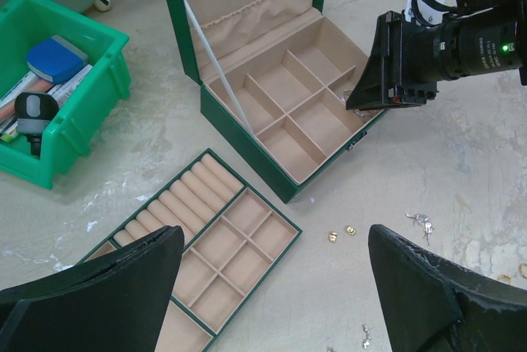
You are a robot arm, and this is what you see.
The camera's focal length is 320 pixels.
**Question:** Scanning the image from left to right, would you reach the silver charm at pixel (421, 219) after or before the gripper?
(a) before (b) after
**Answer:** b

**Question:** Assuming grippers parked at each side edge of the image and the closer one picks things up, will the right gripper pick up the green plastic bin at pixel (28, 20)?
(a) yes (b) no
**Answer:** b

